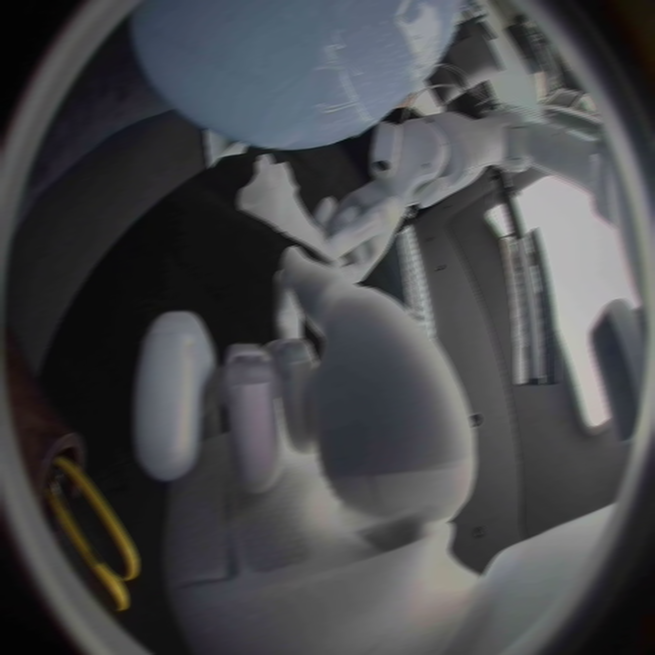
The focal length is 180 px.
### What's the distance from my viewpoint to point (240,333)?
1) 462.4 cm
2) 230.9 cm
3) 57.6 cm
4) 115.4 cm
3

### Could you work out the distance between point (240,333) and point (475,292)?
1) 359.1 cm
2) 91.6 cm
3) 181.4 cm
3

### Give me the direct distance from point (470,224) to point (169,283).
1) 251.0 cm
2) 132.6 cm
1

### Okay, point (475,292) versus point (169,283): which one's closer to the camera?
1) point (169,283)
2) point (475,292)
1

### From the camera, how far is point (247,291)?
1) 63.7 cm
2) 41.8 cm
1

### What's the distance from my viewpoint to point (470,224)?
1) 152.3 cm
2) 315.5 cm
1

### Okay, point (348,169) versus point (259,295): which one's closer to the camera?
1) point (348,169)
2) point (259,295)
2

